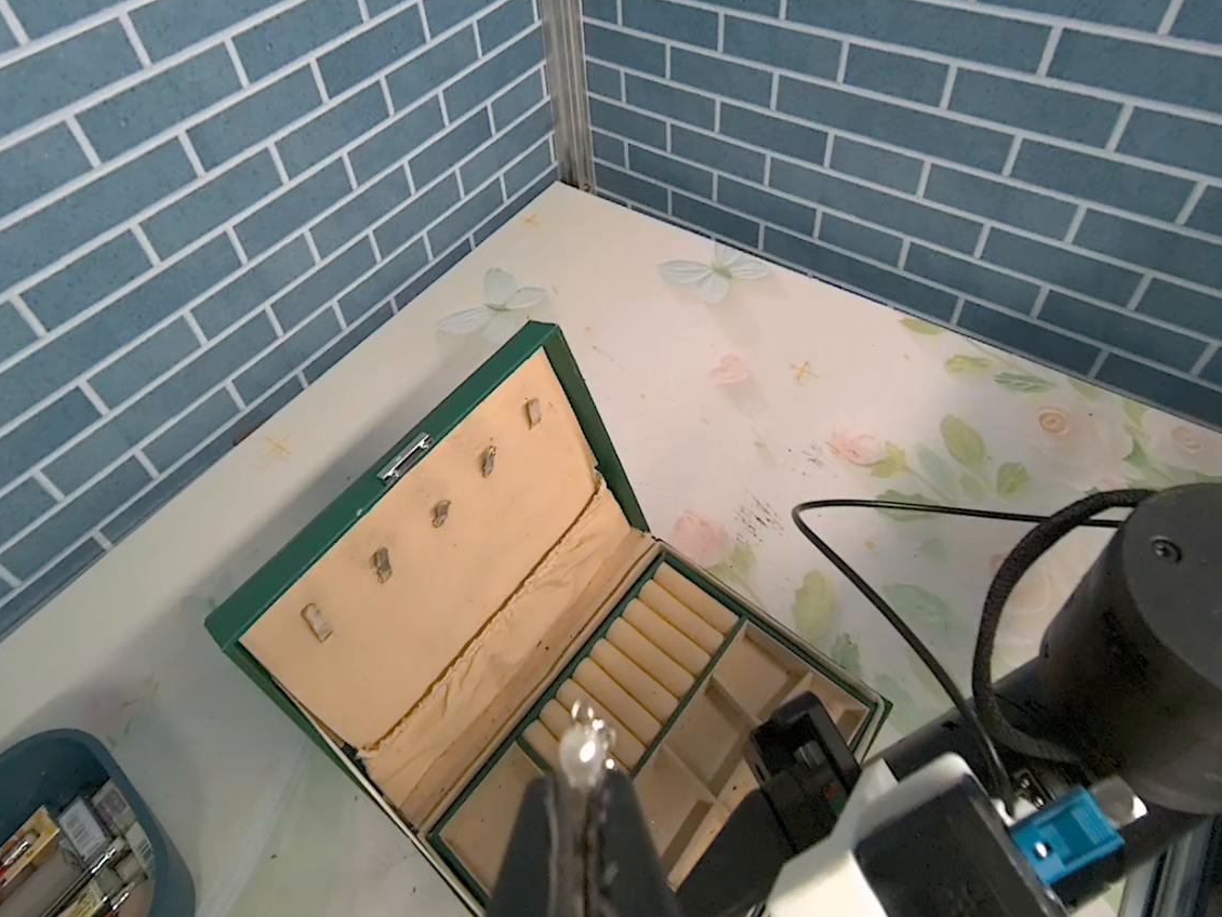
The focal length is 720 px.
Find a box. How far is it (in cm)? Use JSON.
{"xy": [476, 599], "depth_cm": 44.1}
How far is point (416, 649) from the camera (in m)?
0.409
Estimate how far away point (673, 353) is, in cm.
69.8
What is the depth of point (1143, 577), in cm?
17.8
